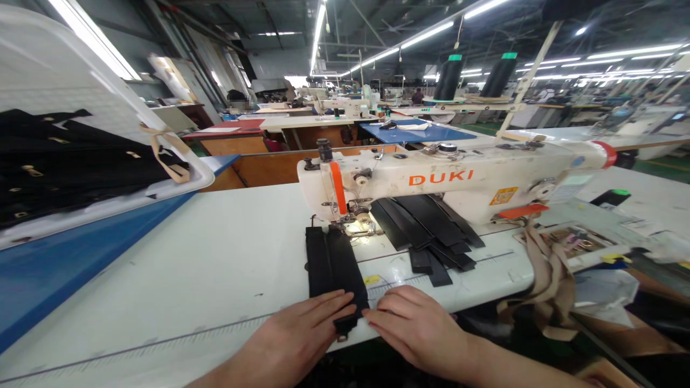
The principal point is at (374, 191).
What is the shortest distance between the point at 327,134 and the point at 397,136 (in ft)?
3.17

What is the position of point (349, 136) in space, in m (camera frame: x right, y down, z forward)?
(-0.273, -0.788, 1.872)

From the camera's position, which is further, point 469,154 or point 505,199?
point 505,199

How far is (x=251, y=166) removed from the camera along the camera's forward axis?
3.228 feet

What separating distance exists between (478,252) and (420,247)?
0.11 m

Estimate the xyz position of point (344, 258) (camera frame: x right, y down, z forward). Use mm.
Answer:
(-55, 162, 312)

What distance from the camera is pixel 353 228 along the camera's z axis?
15.09 inches

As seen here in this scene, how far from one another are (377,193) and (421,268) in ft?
0.64

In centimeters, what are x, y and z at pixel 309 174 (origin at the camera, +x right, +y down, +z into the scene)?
(-8.4, -2.8, 22.1)

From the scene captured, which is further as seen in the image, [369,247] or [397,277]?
[369,247]

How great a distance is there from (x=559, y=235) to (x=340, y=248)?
0.47 metres

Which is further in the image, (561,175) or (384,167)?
(561,175)

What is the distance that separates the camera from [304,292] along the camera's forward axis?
10.28 inches

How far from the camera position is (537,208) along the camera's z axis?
366 millimetres

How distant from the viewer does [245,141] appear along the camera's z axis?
1449 mm

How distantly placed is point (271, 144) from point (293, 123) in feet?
1.11

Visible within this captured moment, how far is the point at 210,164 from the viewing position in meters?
1.42

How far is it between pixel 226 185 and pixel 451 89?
1.07 meters

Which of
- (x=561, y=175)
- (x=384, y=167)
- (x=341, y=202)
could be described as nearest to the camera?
(x=341, y=202)

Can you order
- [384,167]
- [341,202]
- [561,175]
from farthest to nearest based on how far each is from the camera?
[561,175] > [384,167] > [341,202]

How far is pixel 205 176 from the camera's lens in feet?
1.70

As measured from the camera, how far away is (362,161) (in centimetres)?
24.6

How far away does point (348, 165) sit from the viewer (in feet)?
0.77
